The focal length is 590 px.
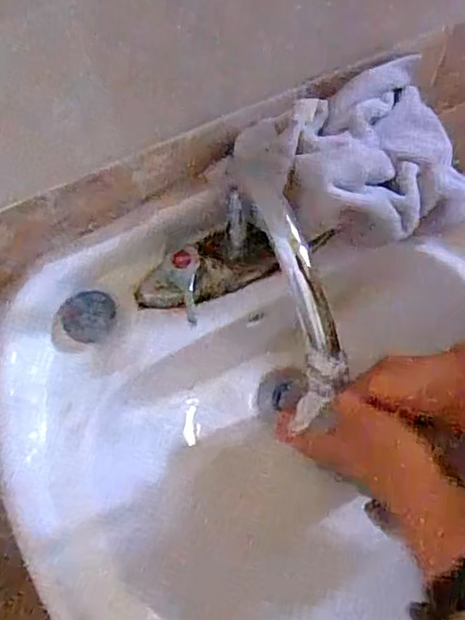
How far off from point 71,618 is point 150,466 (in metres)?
0.131

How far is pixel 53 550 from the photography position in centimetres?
48.0

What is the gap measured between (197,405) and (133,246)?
0.597 feet

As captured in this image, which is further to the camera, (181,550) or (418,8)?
(181,550)

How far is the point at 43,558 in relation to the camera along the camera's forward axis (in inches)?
18.64

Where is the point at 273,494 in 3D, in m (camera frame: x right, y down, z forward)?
(0.040, 0.169, 0.580)

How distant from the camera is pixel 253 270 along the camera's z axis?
52.1 cm

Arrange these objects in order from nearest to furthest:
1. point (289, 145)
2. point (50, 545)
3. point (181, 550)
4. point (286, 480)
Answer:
point (289, 145), point (50, 545), point (181, 550), point (286, 480)

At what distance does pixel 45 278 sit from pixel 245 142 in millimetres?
200

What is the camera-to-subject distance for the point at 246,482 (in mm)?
582

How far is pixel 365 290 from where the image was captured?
628mm

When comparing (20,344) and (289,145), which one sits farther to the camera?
(20,344)

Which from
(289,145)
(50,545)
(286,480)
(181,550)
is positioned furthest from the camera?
(286,480)

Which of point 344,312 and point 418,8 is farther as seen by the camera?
point 344,312

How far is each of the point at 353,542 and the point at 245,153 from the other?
361 mm

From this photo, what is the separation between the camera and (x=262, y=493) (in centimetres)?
57.9

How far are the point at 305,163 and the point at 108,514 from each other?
1.065ft

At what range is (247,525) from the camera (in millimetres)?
558

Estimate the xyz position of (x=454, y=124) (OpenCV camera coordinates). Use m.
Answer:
(0.374, -0.312, 0.941)

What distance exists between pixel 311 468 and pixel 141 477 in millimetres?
164

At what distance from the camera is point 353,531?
0.567 m

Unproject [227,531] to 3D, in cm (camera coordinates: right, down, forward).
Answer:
(-0.3, 19.0, 55.0)

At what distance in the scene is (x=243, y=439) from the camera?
60.4 cm
